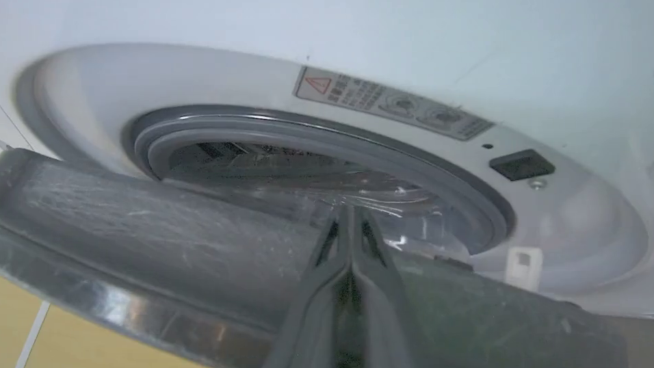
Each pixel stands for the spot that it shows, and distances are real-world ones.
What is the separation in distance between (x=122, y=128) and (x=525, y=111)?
0.241 meters

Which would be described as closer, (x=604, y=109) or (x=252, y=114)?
(x=604, y=109)

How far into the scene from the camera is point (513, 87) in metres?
0.092

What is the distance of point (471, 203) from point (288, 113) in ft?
0.426

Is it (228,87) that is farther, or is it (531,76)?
(228,87)

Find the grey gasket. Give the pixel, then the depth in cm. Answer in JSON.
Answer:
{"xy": [291, 128], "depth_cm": 17.9}

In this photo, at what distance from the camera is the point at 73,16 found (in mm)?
112

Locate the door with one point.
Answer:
[148,241]

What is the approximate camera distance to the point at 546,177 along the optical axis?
6.51 inches

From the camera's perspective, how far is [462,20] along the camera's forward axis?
78mm

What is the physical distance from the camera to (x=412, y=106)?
140mm

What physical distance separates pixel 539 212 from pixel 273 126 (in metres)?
0.174

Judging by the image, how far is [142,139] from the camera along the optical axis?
0.227 m

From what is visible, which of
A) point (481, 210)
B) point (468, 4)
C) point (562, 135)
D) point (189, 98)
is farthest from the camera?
point (481, 210)

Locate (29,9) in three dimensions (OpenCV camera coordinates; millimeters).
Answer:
(-99, -58, 114)

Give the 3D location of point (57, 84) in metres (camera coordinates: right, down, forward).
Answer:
(-0.150, -0.056, 0.193)

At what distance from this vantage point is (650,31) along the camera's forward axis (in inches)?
2.62

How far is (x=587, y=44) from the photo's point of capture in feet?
0.242

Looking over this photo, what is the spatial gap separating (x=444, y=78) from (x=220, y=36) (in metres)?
0.067
